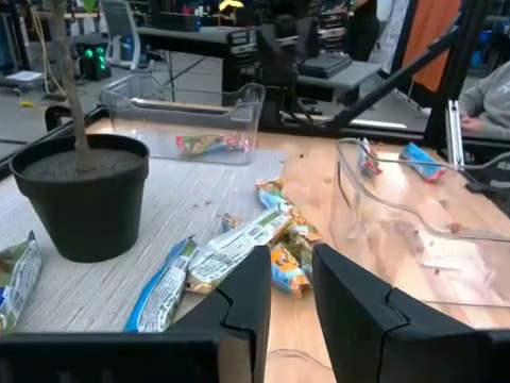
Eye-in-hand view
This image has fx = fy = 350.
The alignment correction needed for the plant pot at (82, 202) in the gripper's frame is 16cm to the left and 5cm down.
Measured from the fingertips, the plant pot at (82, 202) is 24cm away.
